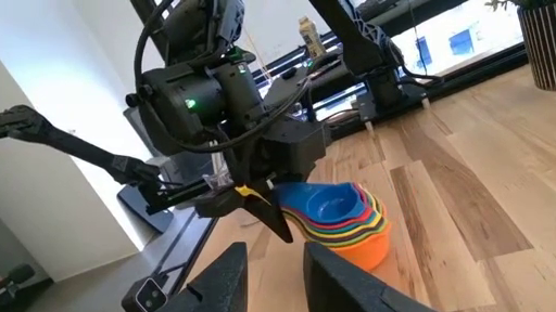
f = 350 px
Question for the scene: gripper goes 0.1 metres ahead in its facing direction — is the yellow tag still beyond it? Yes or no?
Yes.

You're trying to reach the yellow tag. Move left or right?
Left.

